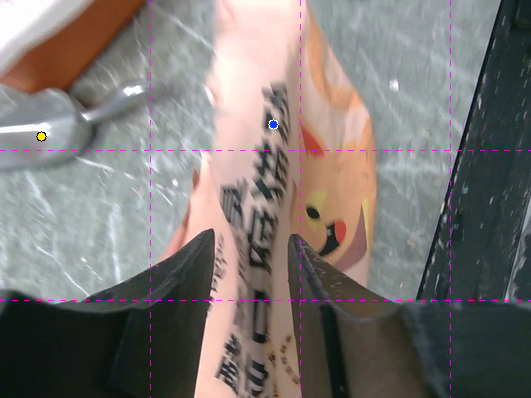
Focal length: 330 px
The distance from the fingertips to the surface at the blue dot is 5.5 centimetres.
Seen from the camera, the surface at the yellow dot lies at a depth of 38.1 centimetres.
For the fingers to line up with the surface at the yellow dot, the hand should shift 26.1 centimetres left.
